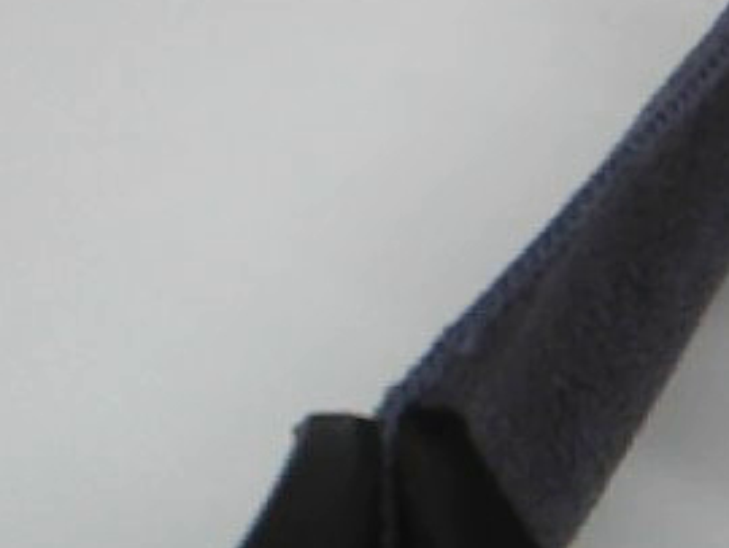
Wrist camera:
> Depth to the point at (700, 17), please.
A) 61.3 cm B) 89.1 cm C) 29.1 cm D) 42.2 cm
A
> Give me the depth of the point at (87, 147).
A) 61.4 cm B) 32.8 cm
A
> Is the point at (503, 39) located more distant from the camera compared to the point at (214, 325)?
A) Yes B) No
A
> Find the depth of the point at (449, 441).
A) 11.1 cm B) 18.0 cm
A
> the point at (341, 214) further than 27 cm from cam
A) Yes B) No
A
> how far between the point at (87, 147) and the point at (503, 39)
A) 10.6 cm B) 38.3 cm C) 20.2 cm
C
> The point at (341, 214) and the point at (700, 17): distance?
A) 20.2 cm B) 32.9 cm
A
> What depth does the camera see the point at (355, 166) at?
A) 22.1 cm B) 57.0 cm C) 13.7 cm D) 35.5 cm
B
